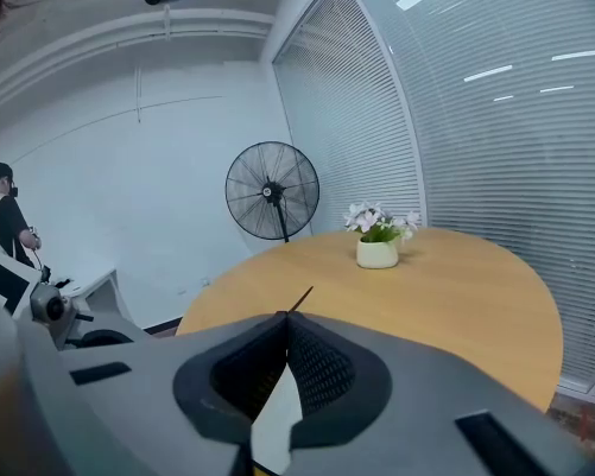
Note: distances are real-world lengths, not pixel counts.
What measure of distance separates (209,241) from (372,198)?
4.701ft

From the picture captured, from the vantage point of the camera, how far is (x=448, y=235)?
0.585m

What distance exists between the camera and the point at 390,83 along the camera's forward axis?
669 mm

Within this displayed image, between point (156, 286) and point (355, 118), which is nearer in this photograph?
point (355, 118)

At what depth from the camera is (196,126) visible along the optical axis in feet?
4.471

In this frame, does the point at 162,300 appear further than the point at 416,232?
Yes

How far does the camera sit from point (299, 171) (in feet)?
4.420

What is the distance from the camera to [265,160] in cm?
132.4

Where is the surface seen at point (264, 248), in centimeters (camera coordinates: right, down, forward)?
(-34.3, 11.3, 183.5)

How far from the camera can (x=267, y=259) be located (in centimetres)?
77.3

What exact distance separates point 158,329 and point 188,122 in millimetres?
2088

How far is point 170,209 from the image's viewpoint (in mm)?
1387

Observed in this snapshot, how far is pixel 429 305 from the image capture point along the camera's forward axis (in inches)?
12.31

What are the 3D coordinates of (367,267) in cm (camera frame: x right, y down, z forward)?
(21.0, 9.0, 52.1)

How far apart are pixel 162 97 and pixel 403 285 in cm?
225.8

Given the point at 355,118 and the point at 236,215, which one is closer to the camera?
the point at 355,118

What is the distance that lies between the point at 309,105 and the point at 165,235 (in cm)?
168.6

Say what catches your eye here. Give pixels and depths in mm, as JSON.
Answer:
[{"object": "black fan", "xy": [273, 191], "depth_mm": 1387}]
